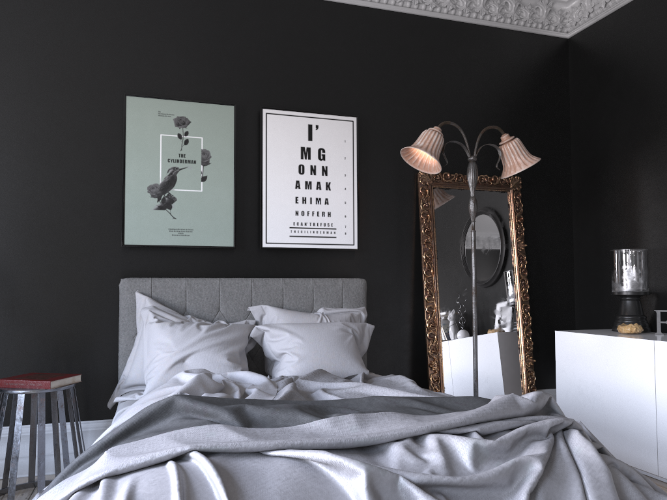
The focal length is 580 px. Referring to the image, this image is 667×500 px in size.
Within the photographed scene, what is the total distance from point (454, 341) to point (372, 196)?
1.35 metres

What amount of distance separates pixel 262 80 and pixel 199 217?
1.18m

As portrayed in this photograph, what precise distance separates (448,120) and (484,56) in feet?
2.29

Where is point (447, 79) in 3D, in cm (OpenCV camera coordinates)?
(97, -156, 493)

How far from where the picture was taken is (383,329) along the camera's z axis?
15.2 ft

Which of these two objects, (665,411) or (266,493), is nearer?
(266,493)

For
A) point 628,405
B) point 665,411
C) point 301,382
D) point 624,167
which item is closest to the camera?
point 301,382

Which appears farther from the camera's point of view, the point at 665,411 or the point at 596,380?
the point at 596,380

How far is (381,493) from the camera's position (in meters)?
1.73

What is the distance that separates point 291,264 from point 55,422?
191cm

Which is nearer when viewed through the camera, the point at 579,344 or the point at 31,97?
the point at 31,97

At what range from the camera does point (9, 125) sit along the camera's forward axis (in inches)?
152

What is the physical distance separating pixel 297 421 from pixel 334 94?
10.2ft

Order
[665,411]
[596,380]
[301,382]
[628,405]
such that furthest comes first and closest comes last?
[596,380] > [628,405] > [665,411] > [301,382]

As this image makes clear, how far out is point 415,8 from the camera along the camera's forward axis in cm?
483

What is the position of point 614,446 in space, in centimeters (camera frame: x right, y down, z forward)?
(191, 126, 392)

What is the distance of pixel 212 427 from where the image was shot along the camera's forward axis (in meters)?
2.03

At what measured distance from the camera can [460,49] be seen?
16.3 feet

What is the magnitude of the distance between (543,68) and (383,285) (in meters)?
2.52

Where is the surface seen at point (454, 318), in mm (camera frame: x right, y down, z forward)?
(982, 464, 4692)

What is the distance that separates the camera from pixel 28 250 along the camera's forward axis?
387 cm

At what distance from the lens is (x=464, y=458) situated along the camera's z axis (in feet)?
6.36

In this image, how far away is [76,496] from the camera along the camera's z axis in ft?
5.66
